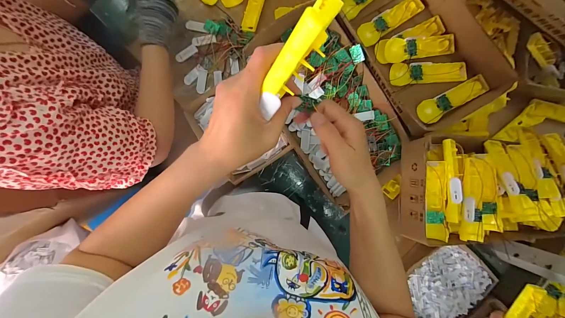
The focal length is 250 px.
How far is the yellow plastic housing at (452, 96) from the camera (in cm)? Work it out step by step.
Edges: (417, 117), (486, 83)
Physical span ≈ 17.2 cm
Span in the image = √((486 - 417)² + (117 - 83)²) = 77 px
Depth = focal length · physical span / span in the image = 250 · 17.2 / 77 = 55.8 cm
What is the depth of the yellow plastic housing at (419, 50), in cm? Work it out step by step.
Edges: (384, 51), (454, 46)
Physical span ≈ 16.1 cm
Span in the image = √((454 - 384)² + (51 - 46)²) = 70 px
Depth = focal length · physical span / span in the image = 250 · 16.1 / 70 = 57.5 cm
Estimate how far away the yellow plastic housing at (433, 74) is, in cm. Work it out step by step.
Edges: (389, 75), (466, 69)
Physical span ≈ 17.8 cm
Span in the image = √((466 - 389)² + (75 - 69)²) = 77 px
Depth = focal length · physical span / span in the image = 250 · 17.8 / 77 = 57.8 cm
